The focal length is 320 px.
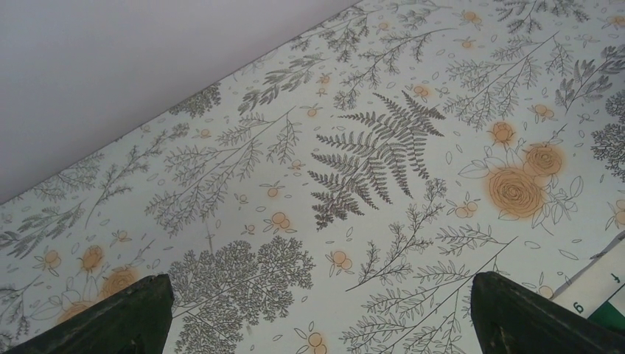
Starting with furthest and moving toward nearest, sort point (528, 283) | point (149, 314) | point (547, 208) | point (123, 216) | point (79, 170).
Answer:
1. point (79, 170)
2. point (123, 216)
3. point (547, 208)
4. point (528, 283)
5. point (149, 314)

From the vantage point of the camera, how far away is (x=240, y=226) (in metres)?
0.269

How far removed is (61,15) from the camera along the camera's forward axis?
23.7 centimetres

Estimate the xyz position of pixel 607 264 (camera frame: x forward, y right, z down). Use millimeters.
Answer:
(229, 213, 64)

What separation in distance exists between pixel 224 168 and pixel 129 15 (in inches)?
5.81

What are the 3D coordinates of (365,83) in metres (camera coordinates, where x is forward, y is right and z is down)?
(0.318, 0.052, -0.092)

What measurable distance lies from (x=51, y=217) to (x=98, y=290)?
9.2 centimetres

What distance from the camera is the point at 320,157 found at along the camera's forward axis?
0.947ft

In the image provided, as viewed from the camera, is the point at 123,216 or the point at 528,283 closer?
the point at 528,283

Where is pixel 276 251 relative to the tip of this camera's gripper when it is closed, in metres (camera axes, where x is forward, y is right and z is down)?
(0.162, -0.032, 0.026)

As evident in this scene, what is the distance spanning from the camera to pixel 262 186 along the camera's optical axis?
28.3 cm

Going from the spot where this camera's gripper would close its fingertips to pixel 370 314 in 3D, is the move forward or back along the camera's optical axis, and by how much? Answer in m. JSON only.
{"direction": "forward", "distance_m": 0.136}

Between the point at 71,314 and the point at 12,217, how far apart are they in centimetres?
11.9

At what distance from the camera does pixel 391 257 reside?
0.246 metres

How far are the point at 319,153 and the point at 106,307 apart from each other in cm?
23.2

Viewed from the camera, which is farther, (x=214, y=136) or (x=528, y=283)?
(x=214, y=136)

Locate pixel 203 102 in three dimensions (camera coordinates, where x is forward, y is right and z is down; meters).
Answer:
(0.328, -0.114, -0.076)

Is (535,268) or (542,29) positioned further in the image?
(542,29)

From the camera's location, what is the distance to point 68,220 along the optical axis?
0.286m

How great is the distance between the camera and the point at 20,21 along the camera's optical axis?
8.90 inches

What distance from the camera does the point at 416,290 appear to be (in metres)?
0.235

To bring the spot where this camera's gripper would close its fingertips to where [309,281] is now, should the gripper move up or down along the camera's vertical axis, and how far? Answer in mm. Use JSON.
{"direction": "down", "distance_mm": 46}

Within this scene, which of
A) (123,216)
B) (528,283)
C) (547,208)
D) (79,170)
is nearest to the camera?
(528,283)

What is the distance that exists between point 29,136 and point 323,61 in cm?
28.7

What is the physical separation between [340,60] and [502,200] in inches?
8.00

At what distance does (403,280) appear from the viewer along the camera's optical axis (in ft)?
0.783

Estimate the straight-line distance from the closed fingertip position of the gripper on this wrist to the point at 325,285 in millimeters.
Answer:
155
